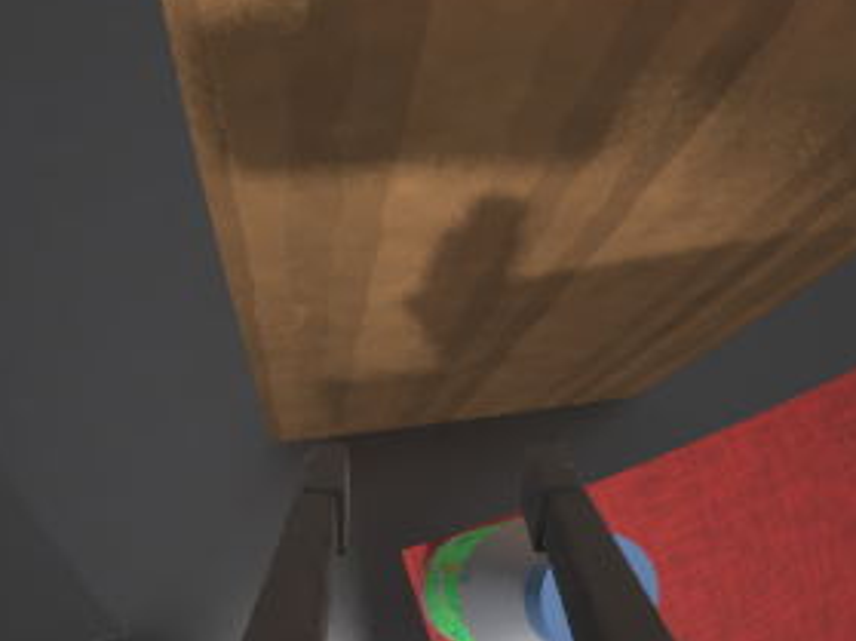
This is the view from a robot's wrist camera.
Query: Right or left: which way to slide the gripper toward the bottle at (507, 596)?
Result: right
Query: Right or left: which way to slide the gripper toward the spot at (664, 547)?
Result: right
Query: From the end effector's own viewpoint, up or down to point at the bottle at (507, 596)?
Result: down
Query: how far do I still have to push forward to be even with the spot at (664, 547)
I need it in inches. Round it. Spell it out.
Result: four inches
